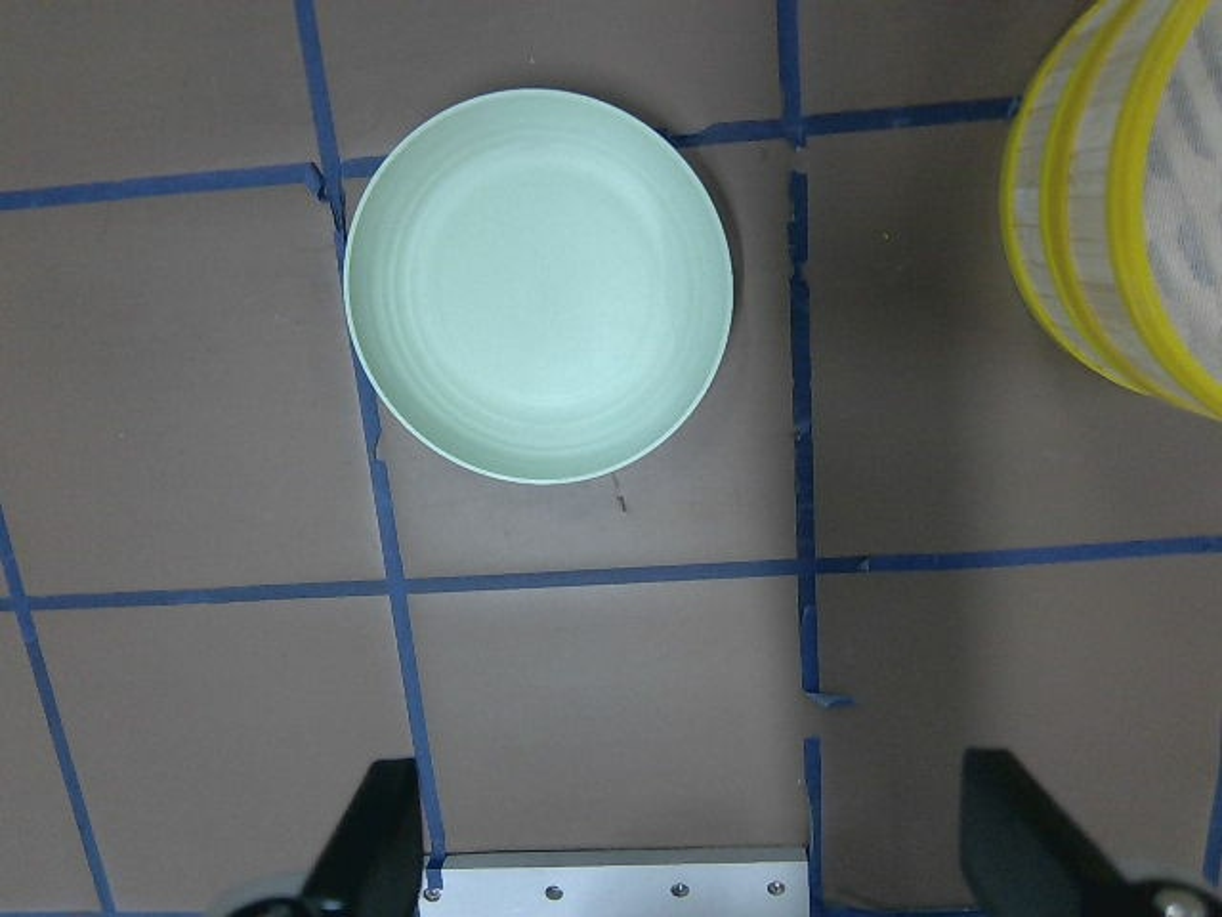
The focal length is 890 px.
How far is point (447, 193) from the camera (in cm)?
46.2
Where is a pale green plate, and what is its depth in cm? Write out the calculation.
Pixel: (541, 285)
Edge pixels: (399, 147), (677, 425)
Size in the image = sqrt((677 - 399)^2 + (425 - 147)^2) = 393 px
Physical size ≈ 19.8 cm
Distance = focal length * physical size / size in the image = 890 * 19.8 / 393 = 44.8 cm
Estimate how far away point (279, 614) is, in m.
0.544
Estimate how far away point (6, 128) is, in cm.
47.6
